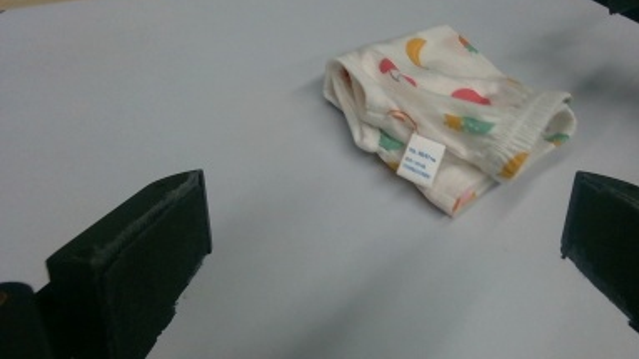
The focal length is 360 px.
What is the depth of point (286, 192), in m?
0.196
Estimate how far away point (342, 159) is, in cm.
21.8
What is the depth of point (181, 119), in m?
0.217
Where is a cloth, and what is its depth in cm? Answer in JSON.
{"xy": [451, 112], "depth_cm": 21.5}
